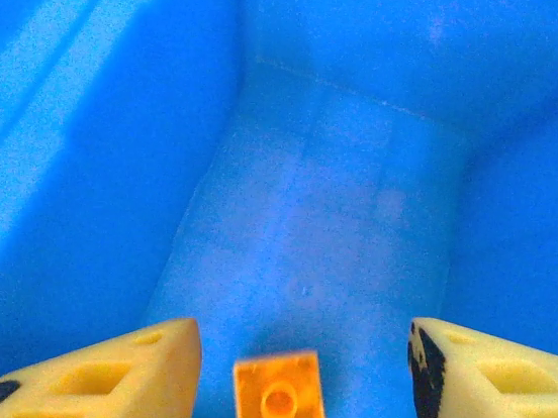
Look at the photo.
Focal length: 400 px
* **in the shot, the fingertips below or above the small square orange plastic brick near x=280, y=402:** above
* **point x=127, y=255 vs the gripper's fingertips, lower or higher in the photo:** higher
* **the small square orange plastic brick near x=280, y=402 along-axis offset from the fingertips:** 1 inch
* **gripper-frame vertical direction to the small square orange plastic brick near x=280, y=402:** down
